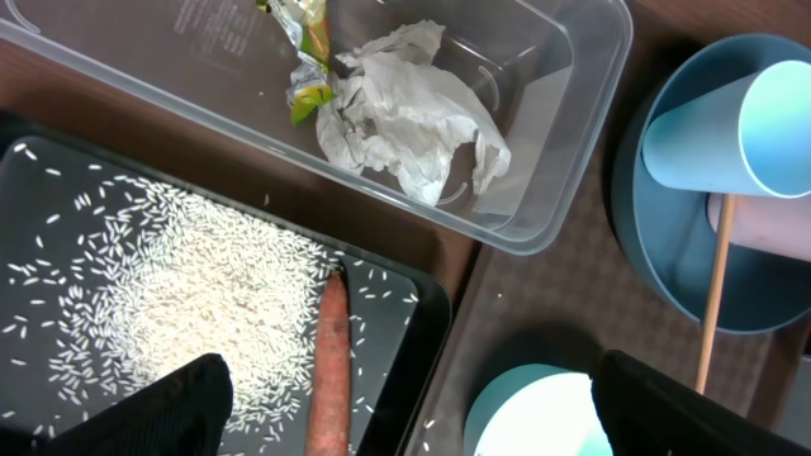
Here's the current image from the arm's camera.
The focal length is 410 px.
Input: L/R offset to the black tray near (398, 360) from the tips?
Output: Left by 6 millimetres.
Input: How should the TCP move, along its own three axes, to reach the carrot near (327, 430)?
Output: Left by 48 millimetres, then down by 142 millimetres, then forward by 95 millimetres.
Input: How far apart are the fingertips and the paper near (398, 120)?
Output: 151 millimetres.
Input: How far does the TCP still need to travel forward to reach the level of the cup near (727, 145)?
Output: 156 millimetres.
Input: How far should I advance the hand so its fingertips are level with the black tray near (398, 360)?
Output: 138 millimetres.
Input: left or right to line up w/ the cup near (727, 145)?
Output: Right.
